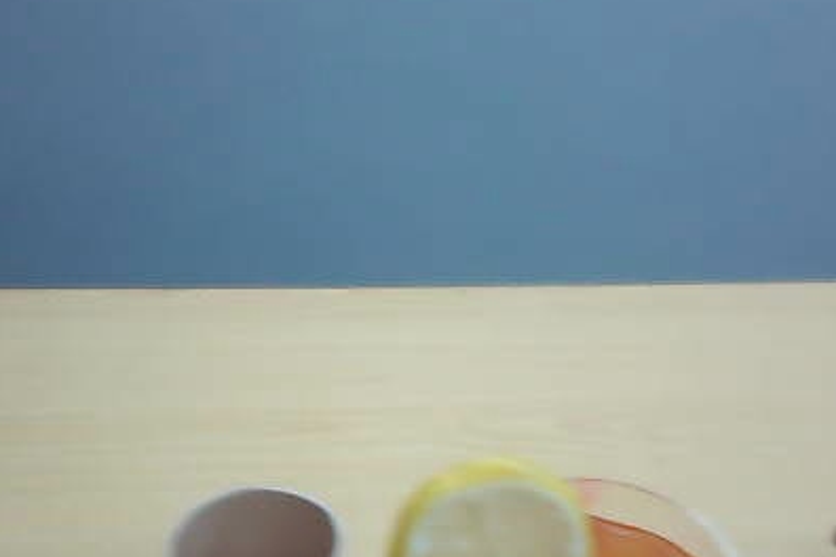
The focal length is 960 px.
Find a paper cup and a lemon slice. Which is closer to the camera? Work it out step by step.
Paper cup: pixel (254, 549), depth: about 43.8 cm
Lemon slice: pixel (488, 555), depth: about 24.2 cm
Depths: 24.2 < 43.8
Answer: lemon slice
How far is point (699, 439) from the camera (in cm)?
62.9
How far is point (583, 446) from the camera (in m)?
0.621
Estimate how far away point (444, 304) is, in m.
0.766
